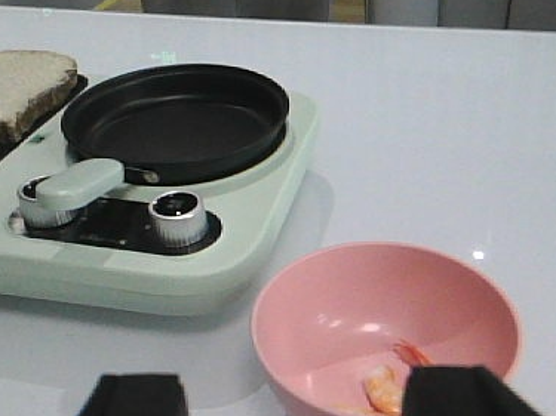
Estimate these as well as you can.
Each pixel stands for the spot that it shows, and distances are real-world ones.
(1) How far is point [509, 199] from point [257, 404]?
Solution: 0.276 meters
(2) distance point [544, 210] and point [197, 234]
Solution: 0.276 meters
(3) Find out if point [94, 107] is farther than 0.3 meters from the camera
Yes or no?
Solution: yes
